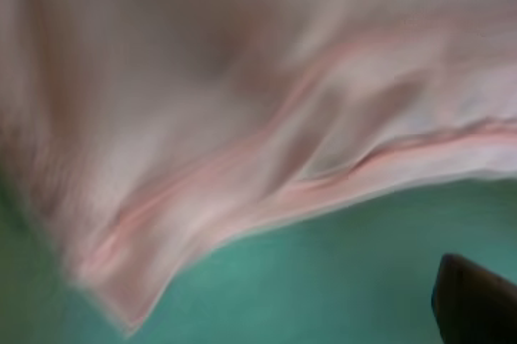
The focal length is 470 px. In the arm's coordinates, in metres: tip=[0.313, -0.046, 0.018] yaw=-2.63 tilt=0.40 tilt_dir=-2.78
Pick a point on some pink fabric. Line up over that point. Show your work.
Pink fabric: at (260, 40)
Going straight down, the gripper lands at: (162, 192)
Offset right in the image ~ 0.026 m
Offset up in the image ~ 0.038 m
Image right, in the arm's axes = (cos(yaw), sin(yaw)) = (cos(-2.63), sin(-2.63)) = (-0.872, -0.490)
Image up, in the arm's axes = (-sin(yaw), cos(yaw)) = (0.490, -0.872)
Move = offset right * image right + offset up * image up = 0.026 * (-0.872, -0.490) + 0.038 * (0.490, -0.872) = (-0.004, -0.046) m
Goal = tip + move = (0.313, -0.046) + (-0.004, -0.046) = (0.309, -0.092) m
Length of the move = sqrt((-0.004)**2 + (-0.046)**2) = 0.046 m
Lined up before moving (within 0.02 m)? 0.046 >= 0.02, so no
